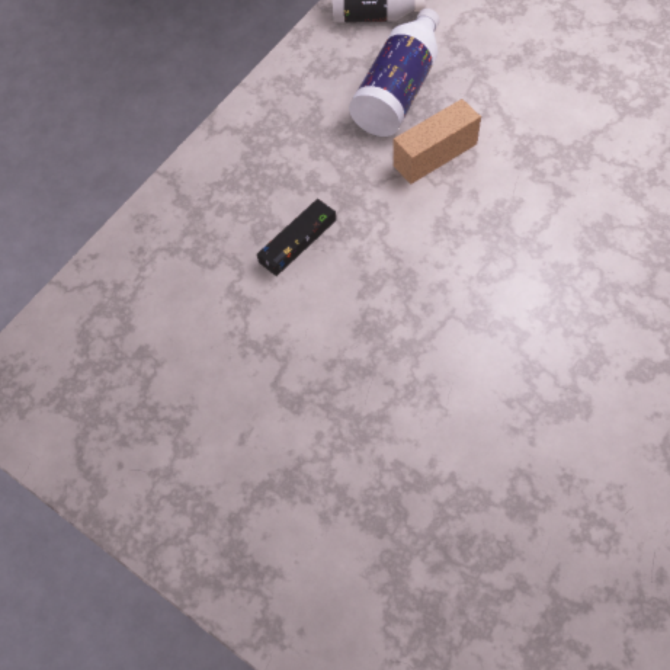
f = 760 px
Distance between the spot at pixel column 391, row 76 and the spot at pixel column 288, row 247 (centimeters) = 25.1
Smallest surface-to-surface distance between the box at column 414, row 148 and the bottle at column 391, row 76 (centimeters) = 2.5
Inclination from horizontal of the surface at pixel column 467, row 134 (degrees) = 89
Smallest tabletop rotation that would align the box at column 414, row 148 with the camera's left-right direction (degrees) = 34
